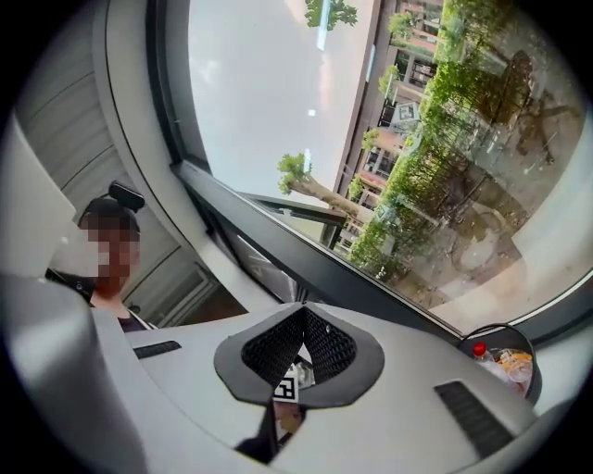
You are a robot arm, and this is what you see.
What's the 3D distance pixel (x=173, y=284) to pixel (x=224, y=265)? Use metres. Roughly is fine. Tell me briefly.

~1.2 m

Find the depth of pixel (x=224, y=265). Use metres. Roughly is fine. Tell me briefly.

Maybe 1.2 m.

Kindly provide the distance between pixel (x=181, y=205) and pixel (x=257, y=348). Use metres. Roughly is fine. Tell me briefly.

I'd say 1.5 m.

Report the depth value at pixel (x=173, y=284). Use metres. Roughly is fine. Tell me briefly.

It's 1.6 m away.

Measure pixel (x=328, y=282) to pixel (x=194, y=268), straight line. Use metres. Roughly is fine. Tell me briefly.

2.2 m

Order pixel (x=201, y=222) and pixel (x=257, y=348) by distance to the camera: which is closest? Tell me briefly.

Pixel (x=257, y=348) sits closer.

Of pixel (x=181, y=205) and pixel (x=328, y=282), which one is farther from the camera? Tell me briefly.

Pixel (x=181, y=205), it's more distant.

